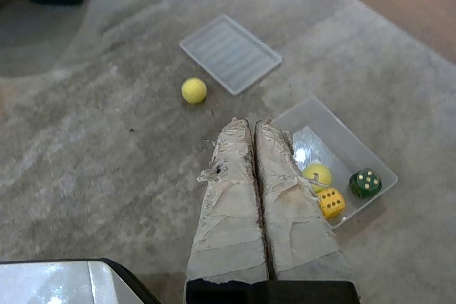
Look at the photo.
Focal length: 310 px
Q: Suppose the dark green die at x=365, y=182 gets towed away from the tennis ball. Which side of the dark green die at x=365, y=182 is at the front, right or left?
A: right
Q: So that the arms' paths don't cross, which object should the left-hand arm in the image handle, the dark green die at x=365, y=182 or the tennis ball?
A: the tennis ball
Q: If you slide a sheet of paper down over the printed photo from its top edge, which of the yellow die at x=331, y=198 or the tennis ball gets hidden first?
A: the tennis ball
